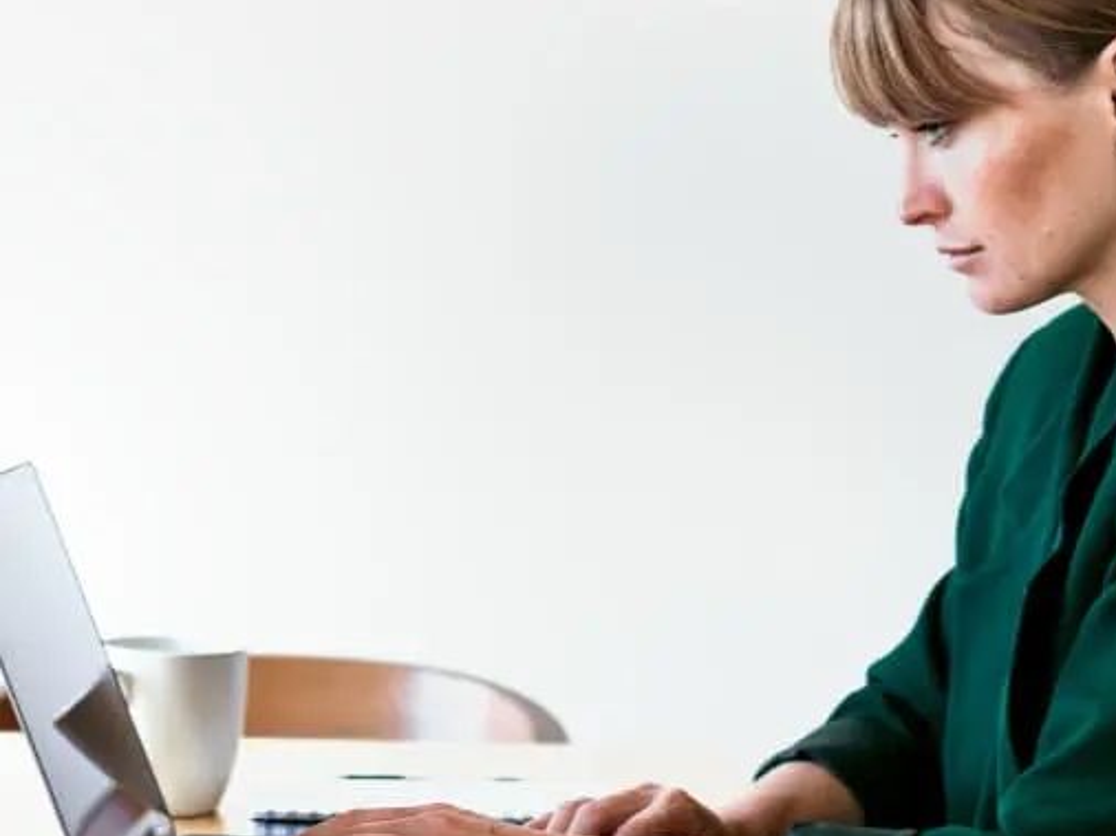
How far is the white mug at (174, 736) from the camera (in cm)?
150.6
